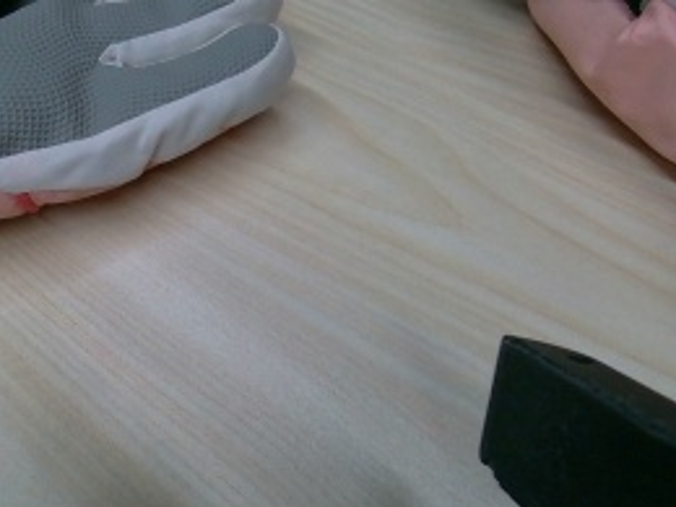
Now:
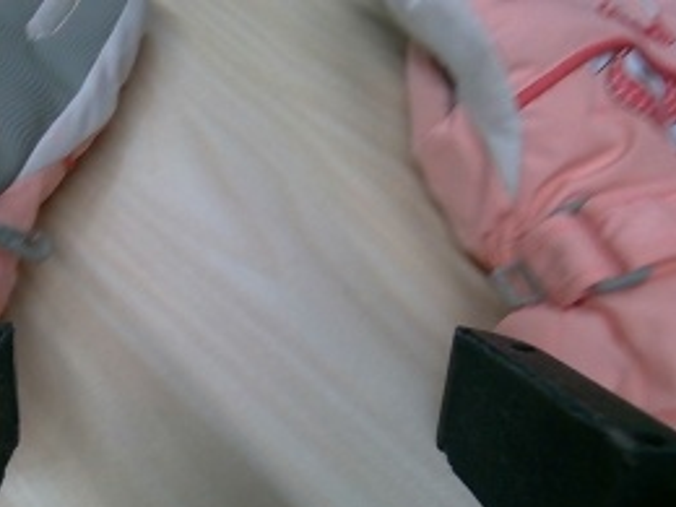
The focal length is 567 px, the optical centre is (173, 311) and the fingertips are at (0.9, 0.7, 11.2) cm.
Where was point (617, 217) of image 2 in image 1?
out of view
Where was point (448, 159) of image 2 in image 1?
[650, 63]
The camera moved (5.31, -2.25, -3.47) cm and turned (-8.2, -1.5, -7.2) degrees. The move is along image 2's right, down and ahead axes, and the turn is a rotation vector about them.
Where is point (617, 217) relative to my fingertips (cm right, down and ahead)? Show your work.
Match in image 1: out of view, so can't triangulate
Depth by eye ≈ 13.2 cm
Right of the camera ≈ 10.5 cm
Down from the camera ≈ -2.2 cm
From the fingertips = (right, down, depth) − fingertips = (10.5, -2.2, 13.2) − (0.9, 0.7, 11.2) = (9.6, -2.9, 2.0) cm
Between the fingers? no
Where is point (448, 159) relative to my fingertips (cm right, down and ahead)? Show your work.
Match in image 1: (650, 63)
Lens distortion: small
Corrected for the turn = (650, 63) rotated by (8.2, 1.5, 7.2) degrees = (747, 23)
Parallax in x = 747 − 448 = 299 px
Pixels from centre = 747 − 173 = 574 px
Depth = (focal length × move right − pixels from centre × move ahead) ÷ parallax = (567 × 5.31 − 574 × (-3.47)) ÷ 299 = (3010.77 − (-1991.78)) ÷ 299 = 5002.55 ÷ 299 = 16.7 cm
Right of the camera = (x − centre x) × depth ÷ focal length = (448 − 173) × 16.7 ÷ 567 = 8.1 cm
Down from the camera = (y − centre y) × depth ÷ focal length = (159 − 311) × 16.7 ÷ 567 = -4.5 cm
From the fingertips = (right, down, depth) − fingertips = (8.1, -4.5, 16.7) − (0.9, 0.7, 11.2) = (7.2, -5.2, 5.5) cm
Between the fingers? no
